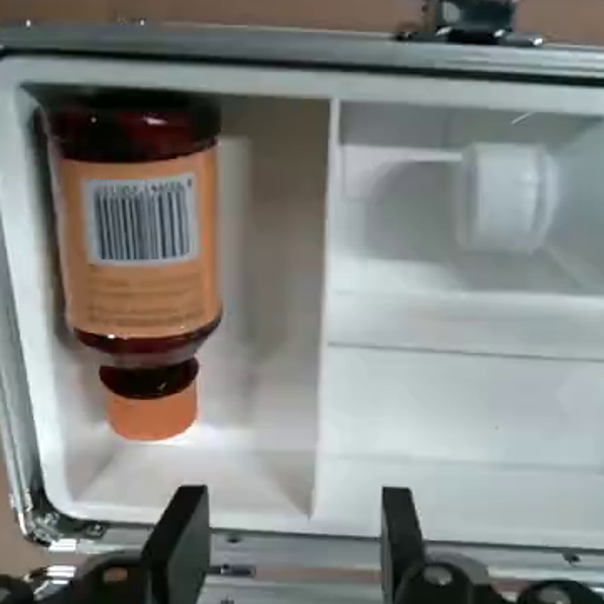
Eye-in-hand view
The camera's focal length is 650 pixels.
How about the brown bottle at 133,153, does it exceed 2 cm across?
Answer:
yes
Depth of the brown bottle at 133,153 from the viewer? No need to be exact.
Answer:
16 cm
